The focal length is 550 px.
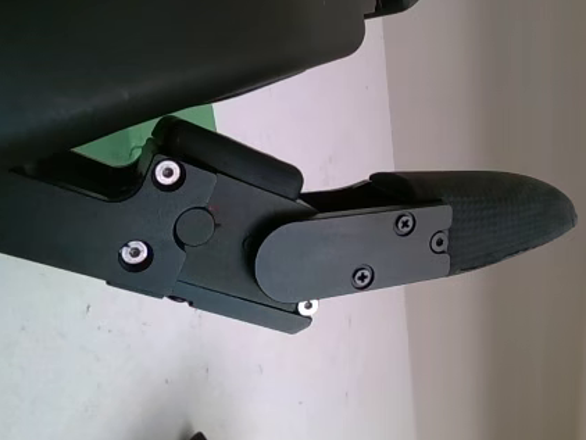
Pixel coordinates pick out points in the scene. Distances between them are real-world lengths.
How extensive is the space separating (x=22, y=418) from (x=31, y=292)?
0.041m

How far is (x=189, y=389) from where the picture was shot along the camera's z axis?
0.273m

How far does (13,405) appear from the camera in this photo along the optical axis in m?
0.186

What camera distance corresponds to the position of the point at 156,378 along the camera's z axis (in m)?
0.250

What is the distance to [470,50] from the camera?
1.519ft

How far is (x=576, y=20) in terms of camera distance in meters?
0.408

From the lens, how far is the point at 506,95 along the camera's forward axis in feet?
1.516

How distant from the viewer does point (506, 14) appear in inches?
17.15

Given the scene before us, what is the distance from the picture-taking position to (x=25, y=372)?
189mm

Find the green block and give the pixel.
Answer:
[132, 139]

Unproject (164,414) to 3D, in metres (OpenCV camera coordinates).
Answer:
(-0.058, 0.087, 0.257)

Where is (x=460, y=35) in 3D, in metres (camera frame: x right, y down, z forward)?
(0.148, -0.163, 0.462)

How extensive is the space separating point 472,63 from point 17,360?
418 mm
